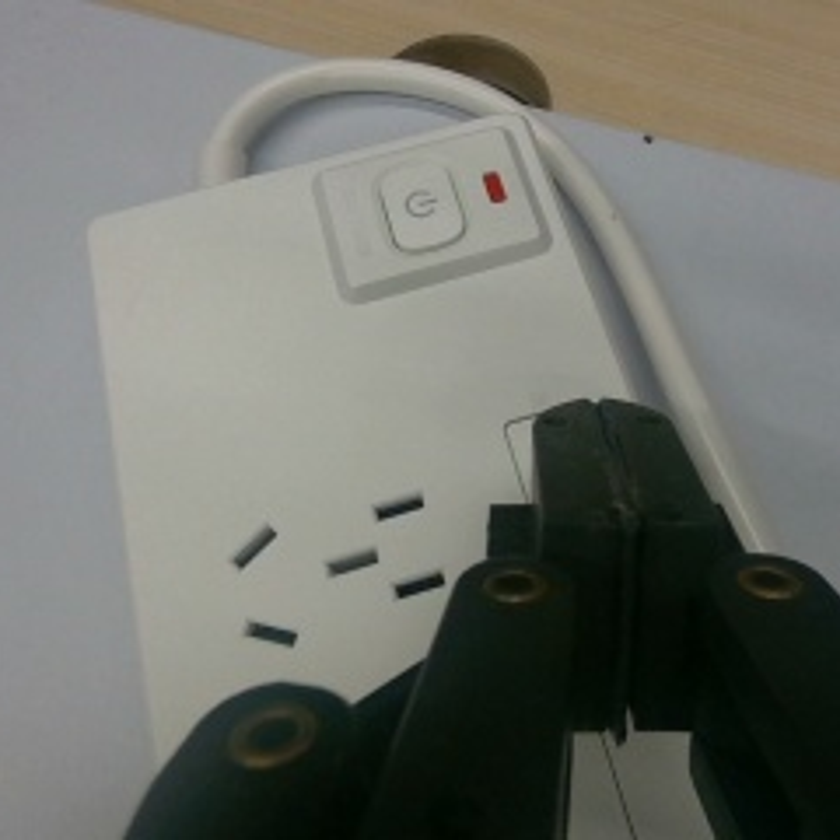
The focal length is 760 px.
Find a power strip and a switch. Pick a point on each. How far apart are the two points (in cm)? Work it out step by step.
Power strip: at (351, 316), depth ≈ 13.1 cm
Switch: at (418, 194), depth ≈ 13.7 cm
Difference in the image plane ≈ 2.5 cm
Depth difference = 13.7 − 13.1 = 0.6 cm
Straight-line distance = √(difference in the image plane² + depth difference²) = √(2.5² + 0.6²) = 2.6 cm
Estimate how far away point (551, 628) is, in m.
0.066
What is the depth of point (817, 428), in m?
0.151
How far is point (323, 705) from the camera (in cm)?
6.0
